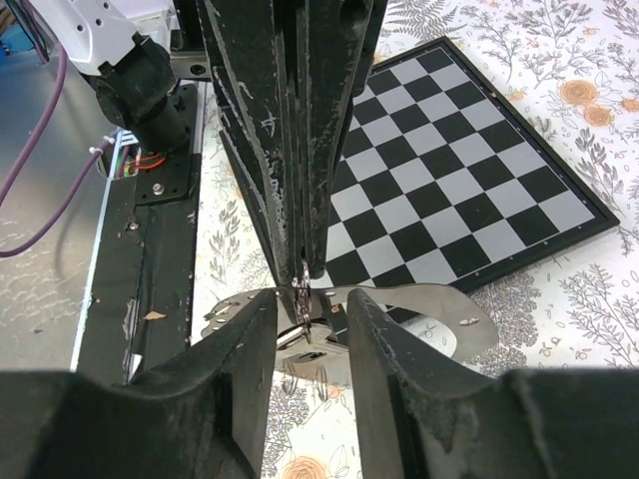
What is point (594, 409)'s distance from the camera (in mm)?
32

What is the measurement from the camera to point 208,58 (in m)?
0.152

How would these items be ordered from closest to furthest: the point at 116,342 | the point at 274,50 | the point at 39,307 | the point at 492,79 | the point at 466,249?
1. the point at 274,50
2. the point at 466,249
3. the point at 116,342
4. the point at 39,307
5. the point at 492,79

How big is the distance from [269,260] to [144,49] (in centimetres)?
25.9

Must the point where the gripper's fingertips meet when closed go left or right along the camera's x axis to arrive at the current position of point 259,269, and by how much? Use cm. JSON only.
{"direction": "left", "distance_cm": 6.2}

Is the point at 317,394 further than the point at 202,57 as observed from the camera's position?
Yes

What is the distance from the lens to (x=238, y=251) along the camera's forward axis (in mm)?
477

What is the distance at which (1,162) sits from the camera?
2.030ft

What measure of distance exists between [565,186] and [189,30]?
0.393m

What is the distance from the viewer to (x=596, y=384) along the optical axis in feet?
0.107

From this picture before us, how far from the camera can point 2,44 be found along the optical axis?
74.7 centimetres

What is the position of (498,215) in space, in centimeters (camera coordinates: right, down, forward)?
(17.4, -2.4, 42.3)

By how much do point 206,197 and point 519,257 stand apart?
1.152 feet

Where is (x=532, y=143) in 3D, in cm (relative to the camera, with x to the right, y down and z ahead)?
(22.4, -10.1, 45.5)

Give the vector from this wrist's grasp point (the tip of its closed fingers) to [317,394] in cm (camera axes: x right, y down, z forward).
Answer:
(0.0, 12.1, 24.1)

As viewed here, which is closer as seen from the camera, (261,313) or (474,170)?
(261,313)

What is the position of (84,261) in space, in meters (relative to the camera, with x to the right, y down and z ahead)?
(-0.279, 0.027, 0.505)

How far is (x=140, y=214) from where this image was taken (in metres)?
0.523

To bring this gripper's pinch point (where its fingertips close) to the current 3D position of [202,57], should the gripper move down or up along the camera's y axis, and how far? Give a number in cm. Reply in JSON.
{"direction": "up", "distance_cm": 9.0}

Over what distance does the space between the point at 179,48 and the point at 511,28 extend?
21.67 inches

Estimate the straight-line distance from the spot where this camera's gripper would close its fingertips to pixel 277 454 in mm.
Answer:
280

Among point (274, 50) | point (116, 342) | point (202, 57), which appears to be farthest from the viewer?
point (116, 342)

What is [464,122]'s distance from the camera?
0.483 m

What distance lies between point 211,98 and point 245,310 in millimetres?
552

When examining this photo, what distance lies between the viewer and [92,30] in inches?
16.12

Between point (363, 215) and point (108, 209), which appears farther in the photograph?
point (108, 209)
